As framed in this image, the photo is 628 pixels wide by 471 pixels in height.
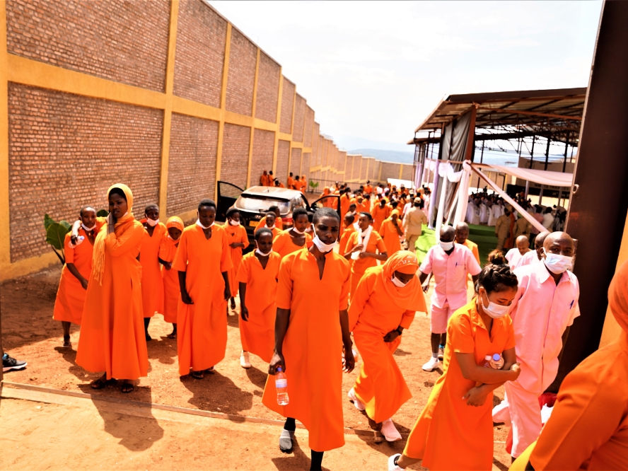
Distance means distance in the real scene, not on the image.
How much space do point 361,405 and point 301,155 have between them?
35258 mm

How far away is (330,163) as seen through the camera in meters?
56.7

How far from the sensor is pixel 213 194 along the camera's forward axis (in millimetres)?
20937

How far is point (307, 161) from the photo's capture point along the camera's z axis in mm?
42187

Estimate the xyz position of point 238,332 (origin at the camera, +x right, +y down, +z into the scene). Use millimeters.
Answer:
(-1164, 1502, 7680)

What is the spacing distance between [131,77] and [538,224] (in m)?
10.9

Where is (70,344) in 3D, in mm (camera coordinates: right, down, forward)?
(-3102, 1382, 6328)

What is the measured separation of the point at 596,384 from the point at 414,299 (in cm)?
301

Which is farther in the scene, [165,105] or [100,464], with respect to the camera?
[165,105]

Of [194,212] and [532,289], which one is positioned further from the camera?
[194,212]

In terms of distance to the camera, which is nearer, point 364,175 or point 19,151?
point 19,151

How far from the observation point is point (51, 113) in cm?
1019

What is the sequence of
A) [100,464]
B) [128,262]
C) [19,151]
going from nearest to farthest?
[100,464], [128,262], [19,151]

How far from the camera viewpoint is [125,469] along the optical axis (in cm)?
379

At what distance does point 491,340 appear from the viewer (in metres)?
3.36

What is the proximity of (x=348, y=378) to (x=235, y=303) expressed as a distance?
3.52 metres

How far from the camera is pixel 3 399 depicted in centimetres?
461

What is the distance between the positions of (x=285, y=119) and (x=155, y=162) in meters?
18.1

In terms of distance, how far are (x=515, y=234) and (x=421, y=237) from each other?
361 centimetres

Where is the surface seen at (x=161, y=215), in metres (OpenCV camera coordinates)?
(-4.97, -0.66, 16.22)

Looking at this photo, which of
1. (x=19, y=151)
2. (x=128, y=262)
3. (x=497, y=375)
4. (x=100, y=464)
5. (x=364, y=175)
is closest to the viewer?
(x=497, y=375)

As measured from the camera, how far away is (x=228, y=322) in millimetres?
8312

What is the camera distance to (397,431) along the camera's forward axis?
4.82 meters
